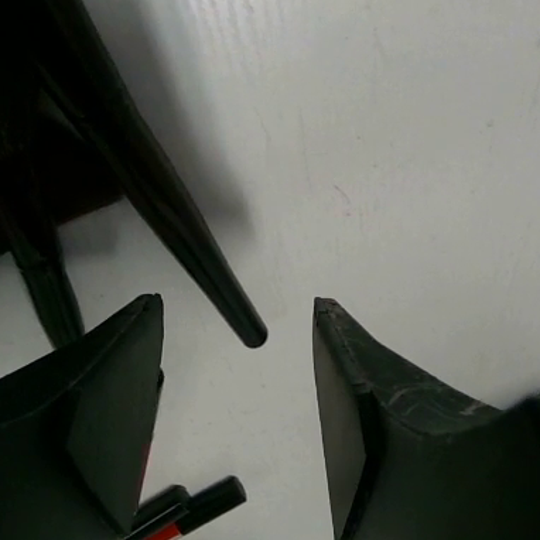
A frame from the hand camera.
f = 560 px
### If you ran a tape measure from the lens to each object, which of the brush handle near 146,177 or the red-black pencil near 177,527 would give the smaller reading?
the brush handle

### From which side should air be blown at the red-black pencil near 177,527 to move it away from the photo's middle, left or right?
right

### For a time-of-flight sensor at the lens, would the brush handle near 146,177 or the red-black pencil near 177,527 return its echo earlier? Answer the red-black pencil near 177,527 or the brush handle near 146,177.
the brush handle

### Suppose the image is mirrored top-to-bottom; is the brush handle near 146,177 then positioned lower in it than the red-black pencil near 177,527?
yes

### If the image is split into two equal columns numbered 0 and 1 from the left, which holds the brush handle near 146,177, column 1 or column 0?
column 0

